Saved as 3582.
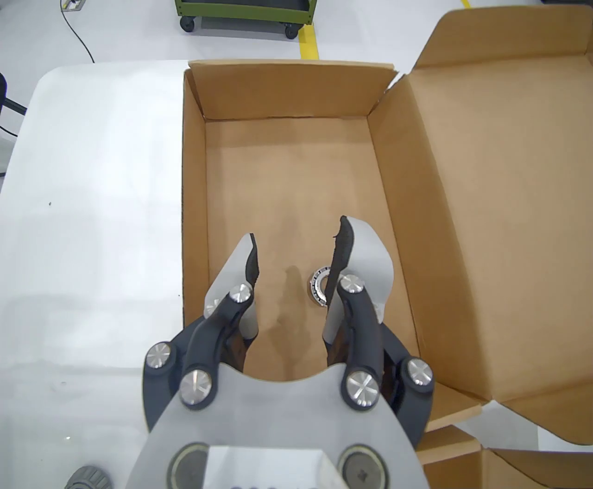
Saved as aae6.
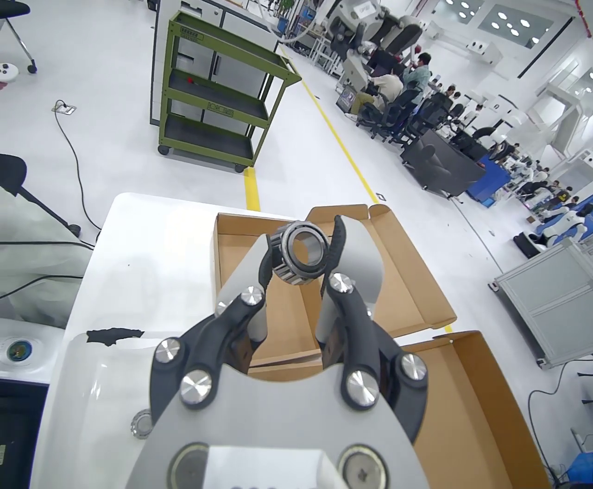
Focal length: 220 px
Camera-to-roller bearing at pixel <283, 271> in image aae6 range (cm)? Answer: 12.0 cm
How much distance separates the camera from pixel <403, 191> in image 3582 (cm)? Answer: 22.1 cm
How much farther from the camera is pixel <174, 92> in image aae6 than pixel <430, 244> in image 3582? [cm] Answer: 97.2 cm
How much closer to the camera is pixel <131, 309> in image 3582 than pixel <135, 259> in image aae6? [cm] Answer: 23.7 cm
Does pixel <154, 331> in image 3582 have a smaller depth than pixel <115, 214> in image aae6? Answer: yes
